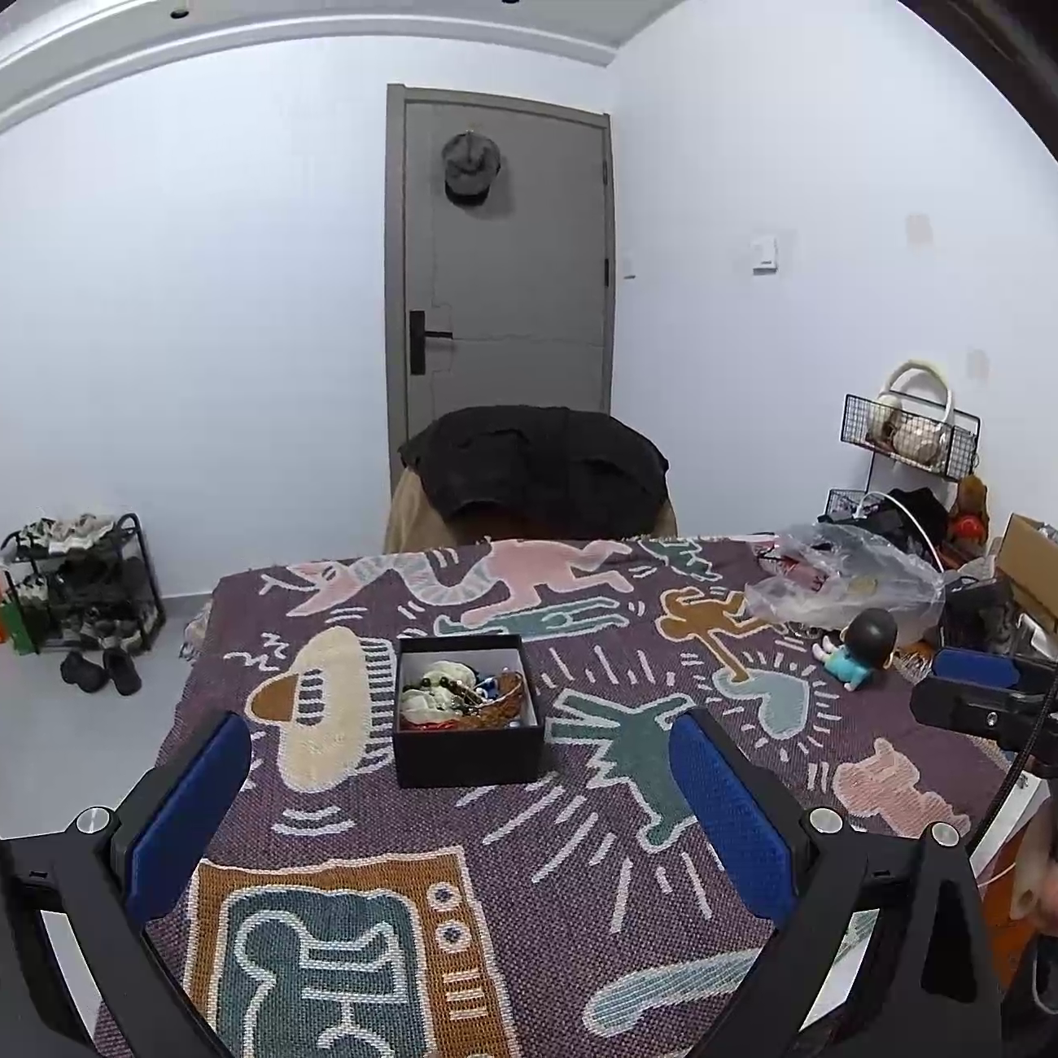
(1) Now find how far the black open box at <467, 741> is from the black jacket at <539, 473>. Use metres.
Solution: roughly 0.628 m
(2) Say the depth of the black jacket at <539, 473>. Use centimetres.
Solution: Roughly 86.9 cm from the viewpoint.
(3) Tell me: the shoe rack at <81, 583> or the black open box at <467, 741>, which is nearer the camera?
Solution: the black open box
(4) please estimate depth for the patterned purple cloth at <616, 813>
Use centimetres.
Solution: Its depth is about 31.8 cm.
